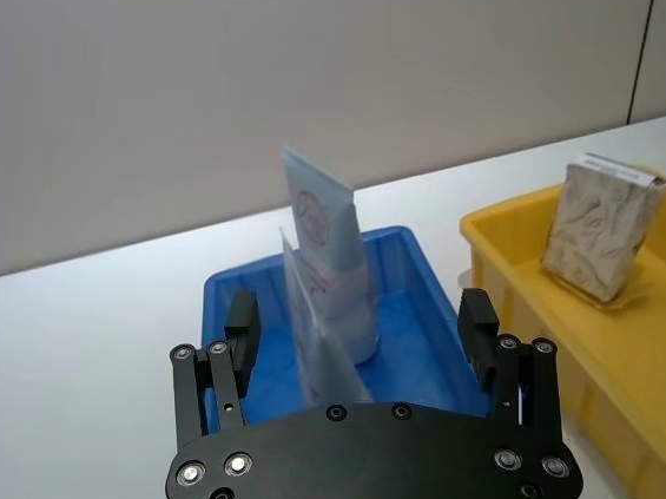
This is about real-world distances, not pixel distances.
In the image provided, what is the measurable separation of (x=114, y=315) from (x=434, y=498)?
1.479ft

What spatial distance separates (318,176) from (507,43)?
0.361 m

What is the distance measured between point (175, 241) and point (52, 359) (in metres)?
0.177

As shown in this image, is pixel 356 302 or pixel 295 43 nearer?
pixel 356 302

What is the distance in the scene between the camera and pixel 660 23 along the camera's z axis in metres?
0.541

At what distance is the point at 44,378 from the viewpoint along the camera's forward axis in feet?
1.408

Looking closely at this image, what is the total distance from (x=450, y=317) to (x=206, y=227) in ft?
1.162

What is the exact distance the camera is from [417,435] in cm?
11.5

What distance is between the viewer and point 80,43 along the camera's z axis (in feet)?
1.360

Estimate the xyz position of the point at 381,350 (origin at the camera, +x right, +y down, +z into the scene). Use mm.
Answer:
(41, 86, 392)

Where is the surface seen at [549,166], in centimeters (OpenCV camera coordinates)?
(27.2, -10.3, 57.3)

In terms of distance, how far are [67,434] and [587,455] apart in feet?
1.290

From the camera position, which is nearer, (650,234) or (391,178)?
(650,234)

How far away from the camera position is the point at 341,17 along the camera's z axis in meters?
0.458

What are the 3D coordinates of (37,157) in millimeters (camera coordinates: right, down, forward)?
(-295, -92, 466)

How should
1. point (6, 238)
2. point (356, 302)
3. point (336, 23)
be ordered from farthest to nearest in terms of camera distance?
point (6, 238)
point (336, 23)
point (356, 302)

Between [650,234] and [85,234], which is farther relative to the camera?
[85,234]

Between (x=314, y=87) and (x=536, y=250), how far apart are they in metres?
0.282

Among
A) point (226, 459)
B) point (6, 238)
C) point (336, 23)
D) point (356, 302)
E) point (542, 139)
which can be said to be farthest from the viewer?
point (542, 139)

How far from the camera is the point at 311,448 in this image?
11.3cm

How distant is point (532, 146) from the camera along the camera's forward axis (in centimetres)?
61.9

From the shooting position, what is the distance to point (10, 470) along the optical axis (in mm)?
361

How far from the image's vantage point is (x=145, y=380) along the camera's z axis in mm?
412
